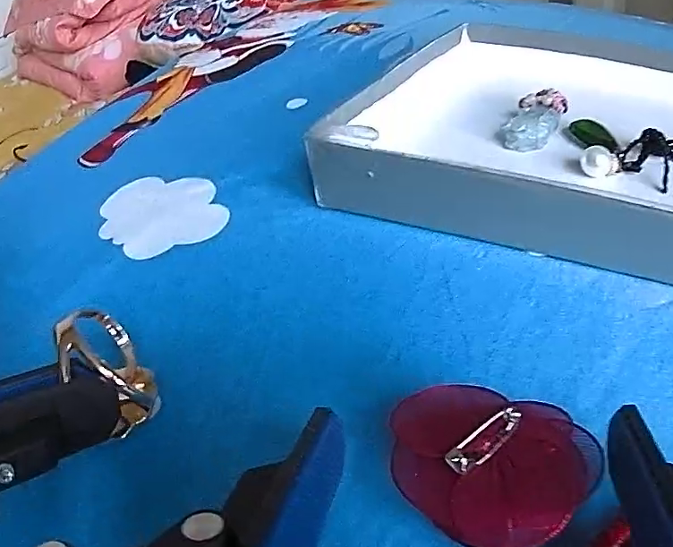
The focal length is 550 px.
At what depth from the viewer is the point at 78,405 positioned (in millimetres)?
131

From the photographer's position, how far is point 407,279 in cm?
19.3

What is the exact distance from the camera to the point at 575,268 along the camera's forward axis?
7.15 inches

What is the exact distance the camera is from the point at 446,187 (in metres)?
0.191

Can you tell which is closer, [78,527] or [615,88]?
[78,527]

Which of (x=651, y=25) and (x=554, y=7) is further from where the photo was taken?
(x=554, y=7)

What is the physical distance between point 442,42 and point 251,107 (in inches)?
4.93

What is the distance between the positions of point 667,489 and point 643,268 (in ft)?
0.368

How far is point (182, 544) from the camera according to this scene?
7.6 centimetres

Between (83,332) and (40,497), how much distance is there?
7.1 centimetres

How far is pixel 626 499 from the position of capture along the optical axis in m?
0.087

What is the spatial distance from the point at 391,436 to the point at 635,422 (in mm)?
70

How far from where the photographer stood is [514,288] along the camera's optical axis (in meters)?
0.180

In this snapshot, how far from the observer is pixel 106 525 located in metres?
0.140

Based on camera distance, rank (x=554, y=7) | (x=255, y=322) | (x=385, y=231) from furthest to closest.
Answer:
(x=554, y=7) > (x=385, y=231) > (x=255, y=322)

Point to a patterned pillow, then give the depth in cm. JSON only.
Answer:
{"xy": [259, 3], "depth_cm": 68.7}

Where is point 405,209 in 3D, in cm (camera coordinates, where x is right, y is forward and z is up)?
(2.6, 20.9, 2.4)

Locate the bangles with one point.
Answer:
(102, 352)

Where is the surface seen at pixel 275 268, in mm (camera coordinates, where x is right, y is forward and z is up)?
(-24, 211, 2)

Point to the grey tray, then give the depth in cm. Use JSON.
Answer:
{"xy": [652, 249], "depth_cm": 16.0}

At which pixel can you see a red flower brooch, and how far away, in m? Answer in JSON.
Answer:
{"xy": [500, 482], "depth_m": 0.106}
